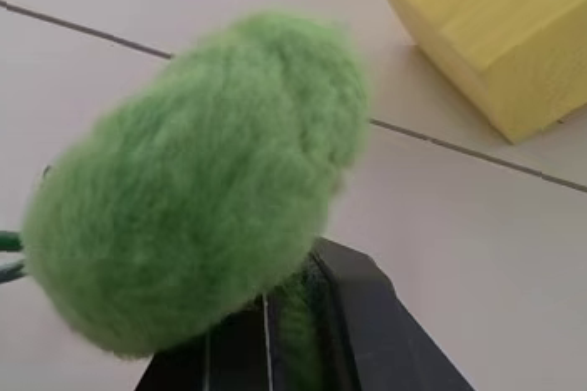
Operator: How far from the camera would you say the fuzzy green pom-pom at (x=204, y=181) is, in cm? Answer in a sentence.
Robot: From the lens, the fuzzy green pom-pom at (x=204, y=181) is about 6.3 cm away.
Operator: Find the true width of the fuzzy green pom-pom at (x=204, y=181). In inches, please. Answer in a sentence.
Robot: The physical width of the fuzzy green pom-pom at (x=204, y=181) comes out to 1.0 in.
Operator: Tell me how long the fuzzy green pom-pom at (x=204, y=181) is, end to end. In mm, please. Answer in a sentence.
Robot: Measured along its longest side, the fuzzy green pom-pom at (x=204, y=181) is about 41 mm.
